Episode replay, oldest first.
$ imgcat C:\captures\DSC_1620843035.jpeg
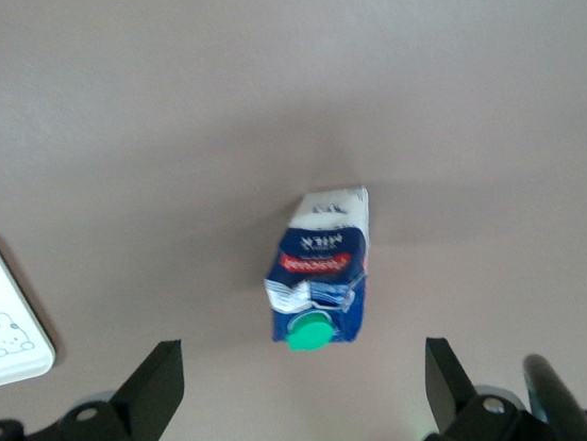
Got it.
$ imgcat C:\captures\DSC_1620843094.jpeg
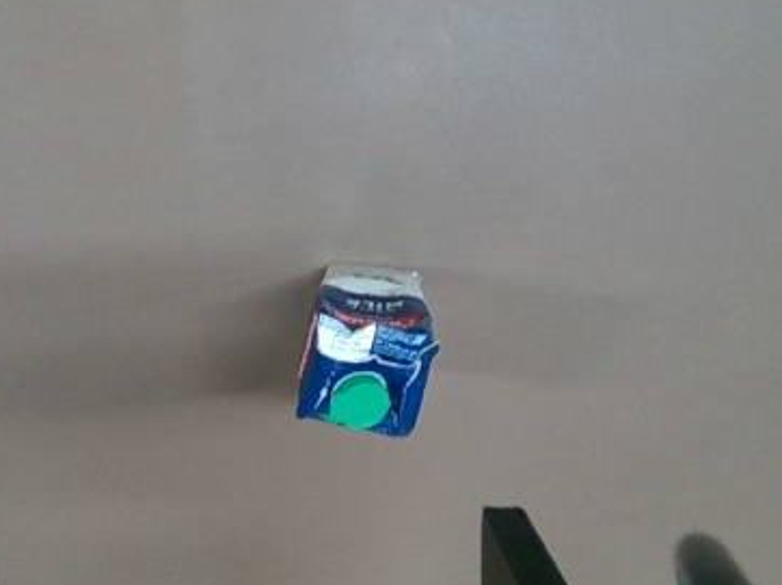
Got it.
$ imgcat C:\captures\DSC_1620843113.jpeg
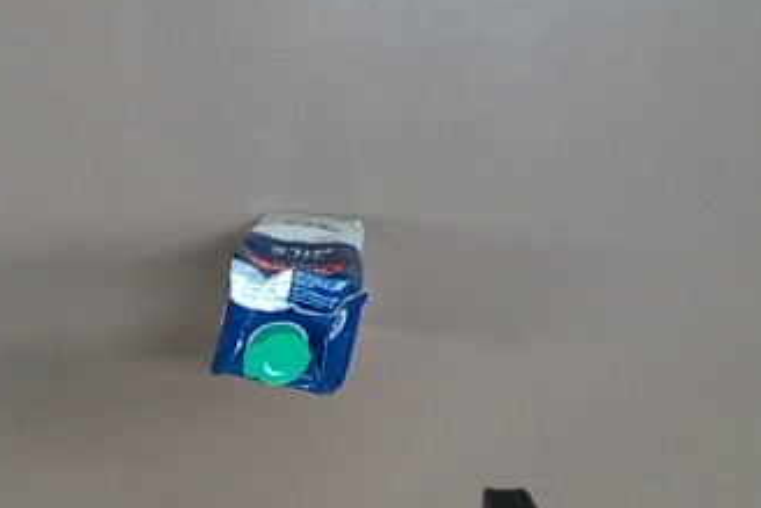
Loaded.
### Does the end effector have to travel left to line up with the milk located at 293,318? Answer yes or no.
no

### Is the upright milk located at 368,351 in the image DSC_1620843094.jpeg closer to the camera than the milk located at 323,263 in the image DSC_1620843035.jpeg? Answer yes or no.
no

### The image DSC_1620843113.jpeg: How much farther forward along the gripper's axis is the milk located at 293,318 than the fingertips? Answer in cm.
29.5

